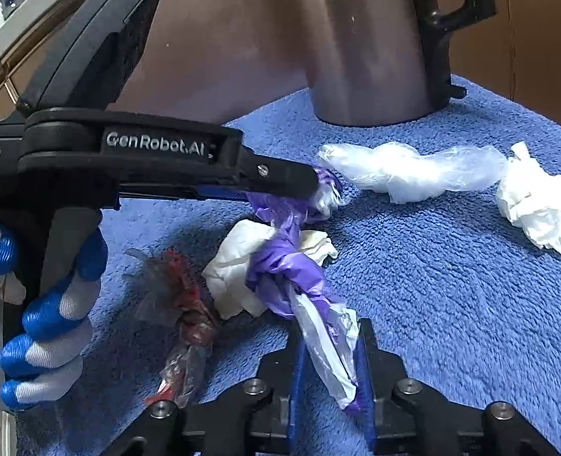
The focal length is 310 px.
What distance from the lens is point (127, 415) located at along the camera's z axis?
0.14 m

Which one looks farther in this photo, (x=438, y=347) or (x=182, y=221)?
(x=182, y=221)

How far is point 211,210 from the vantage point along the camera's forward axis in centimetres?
24.5

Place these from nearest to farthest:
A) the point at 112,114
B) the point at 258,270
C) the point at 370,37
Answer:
1. the point at 112,114
2. the point at 258,270
3. the point at 370,37

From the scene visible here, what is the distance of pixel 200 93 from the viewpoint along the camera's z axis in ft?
1.27

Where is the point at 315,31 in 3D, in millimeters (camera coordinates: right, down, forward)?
(23, -175, 230)

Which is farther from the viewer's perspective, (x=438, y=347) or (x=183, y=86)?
(x=183, y=86)

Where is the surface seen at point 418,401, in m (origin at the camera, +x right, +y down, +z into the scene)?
(0.034, 0.045, 0.064)

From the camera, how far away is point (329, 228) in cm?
18.2

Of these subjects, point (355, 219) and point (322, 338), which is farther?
point (355, 219)

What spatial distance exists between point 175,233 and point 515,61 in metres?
0.71

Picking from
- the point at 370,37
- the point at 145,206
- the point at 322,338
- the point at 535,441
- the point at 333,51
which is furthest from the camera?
the point at 145,206

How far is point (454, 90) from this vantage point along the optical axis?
0.747 feet

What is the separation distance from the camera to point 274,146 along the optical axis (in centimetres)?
28.6

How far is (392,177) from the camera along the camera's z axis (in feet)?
0.53

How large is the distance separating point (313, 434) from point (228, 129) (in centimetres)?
12.1

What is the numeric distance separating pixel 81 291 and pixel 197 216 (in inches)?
5.53

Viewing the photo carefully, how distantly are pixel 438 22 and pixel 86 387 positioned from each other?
1.258ft

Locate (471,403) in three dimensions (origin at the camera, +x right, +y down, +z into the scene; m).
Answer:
(0.071, 0.068, 0.086)

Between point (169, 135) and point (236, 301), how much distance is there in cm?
10.0

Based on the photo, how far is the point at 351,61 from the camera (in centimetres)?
23.0

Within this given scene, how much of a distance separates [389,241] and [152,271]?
0.451ft

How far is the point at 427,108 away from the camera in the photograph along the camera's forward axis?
24.3 cm
